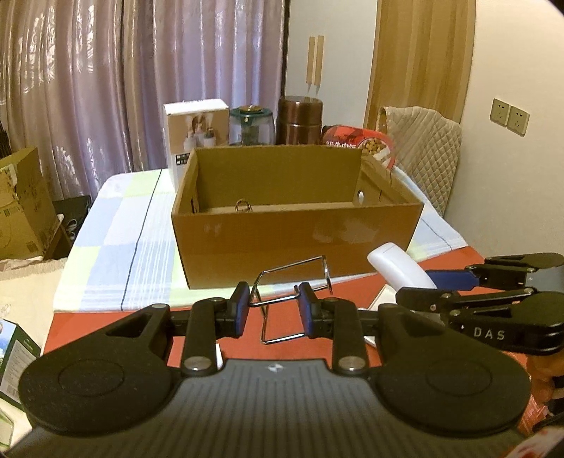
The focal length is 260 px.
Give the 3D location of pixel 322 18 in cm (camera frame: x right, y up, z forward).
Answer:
(18.7, 82.2, 80.7)

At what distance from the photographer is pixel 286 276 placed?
365 millimetres

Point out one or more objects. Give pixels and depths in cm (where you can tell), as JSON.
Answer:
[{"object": "glass jar", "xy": [252, 125]}, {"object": "brown canister", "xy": [300, 120], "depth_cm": 57.6}, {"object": "small metal ring", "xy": [243, 205]}, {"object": "white carton", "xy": [197, 130], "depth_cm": 50.4}]

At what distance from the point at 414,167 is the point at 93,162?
1638 millimetres

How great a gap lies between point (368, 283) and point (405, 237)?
0.089m

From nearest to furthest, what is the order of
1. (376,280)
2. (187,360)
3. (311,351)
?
(187,360)
(311,351)
(376,280)

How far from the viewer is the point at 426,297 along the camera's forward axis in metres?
0.168

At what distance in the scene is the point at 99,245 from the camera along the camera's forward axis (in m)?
0.403

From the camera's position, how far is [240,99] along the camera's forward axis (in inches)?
51.91

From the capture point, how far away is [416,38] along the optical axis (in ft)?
1.928

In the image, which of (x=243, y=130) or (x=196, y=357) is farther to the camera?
(x=243, y=130)

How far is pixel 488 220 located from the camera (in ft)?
2.541

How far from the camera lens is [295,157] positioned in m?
0.483

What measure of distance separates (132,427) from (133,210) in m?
0.539

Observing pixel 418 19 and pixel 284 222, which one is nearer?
pixel 284 222

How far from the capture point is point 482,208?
79.7 centimetres

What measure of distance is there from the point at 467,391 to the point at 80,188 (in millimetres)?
1852

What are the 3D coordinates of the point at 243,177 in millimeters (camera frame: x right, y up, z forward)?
(-61, 89, 489)
